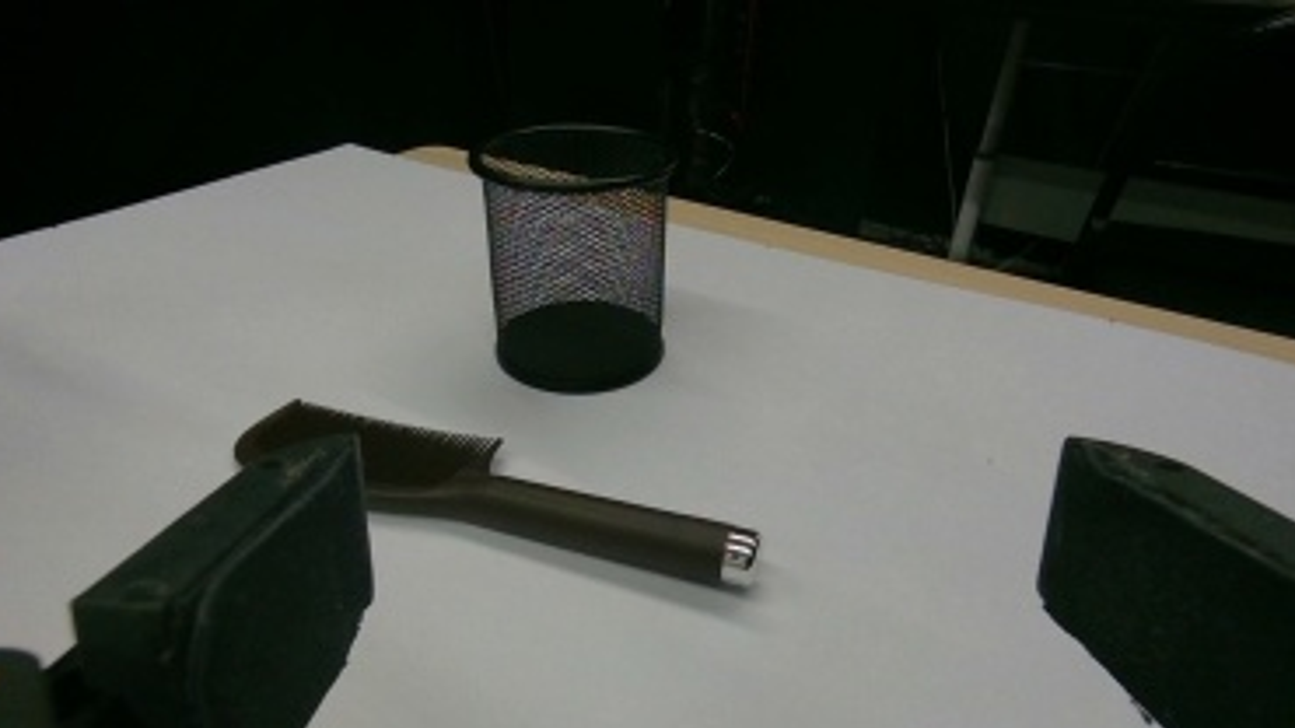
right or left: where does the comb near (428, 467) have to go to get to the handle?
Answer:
right
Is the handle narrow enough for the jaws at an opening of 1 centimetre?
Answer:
No.
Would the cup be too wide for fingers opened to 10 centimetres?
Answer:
No.
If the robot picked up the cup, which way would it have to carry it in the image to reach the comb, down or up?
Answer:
down
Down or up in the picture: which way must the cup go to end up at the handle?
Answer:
down
